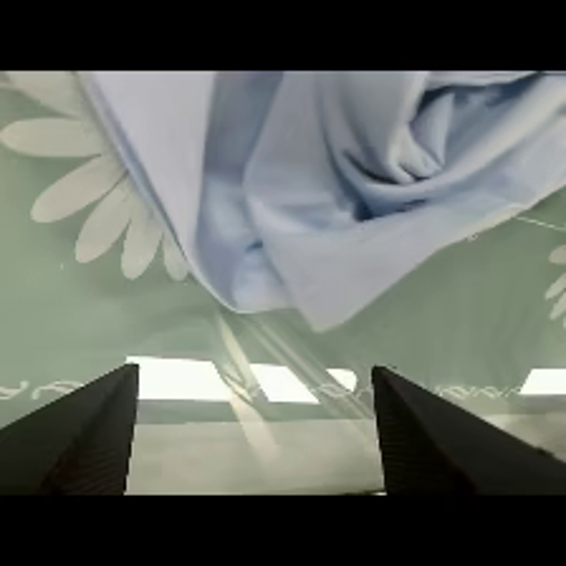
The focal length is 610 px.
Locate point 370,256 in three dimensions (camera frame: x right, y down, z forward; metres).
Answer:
(0.053, -0.018, 0.303)

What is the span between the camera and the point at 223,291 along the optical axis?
27.1 cm

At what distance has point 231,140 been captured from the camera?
0.241m

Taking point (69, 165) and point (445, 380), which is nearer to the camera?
point (69, 165)

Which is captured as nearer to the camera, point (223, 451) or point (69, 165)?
point (69, 165)

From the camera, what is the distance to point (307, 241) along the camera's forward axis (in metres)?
0.282

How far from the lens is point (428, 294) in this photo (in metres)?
0.340

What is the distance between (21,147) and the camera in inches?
8.11

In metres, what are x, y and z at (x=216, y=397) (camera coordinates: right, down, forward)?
(-0.023, 0.051, 0.296)

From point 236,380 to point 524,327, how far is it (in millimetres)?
216

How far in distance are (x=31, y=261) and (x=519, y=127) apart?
0.251m

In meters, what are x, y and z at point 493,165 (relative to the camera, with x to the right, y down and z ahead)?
(0.122, -0.068, 0.322)

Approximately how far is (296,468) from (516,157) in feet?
0.694

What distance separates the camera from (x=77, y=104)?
20.8cm

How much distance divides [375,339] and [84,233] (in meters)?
0.173

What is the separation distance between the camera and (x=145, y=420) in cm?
28.0

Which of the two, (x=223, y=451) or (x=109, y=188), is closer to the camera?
(x=109, y=188)

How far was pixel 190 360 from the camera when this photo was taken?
27.8 centimetres

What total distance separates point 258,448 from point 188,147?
17.0 centimetres

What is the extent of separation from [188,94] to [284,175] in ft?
0.187

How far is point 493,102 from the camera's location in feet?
1.001
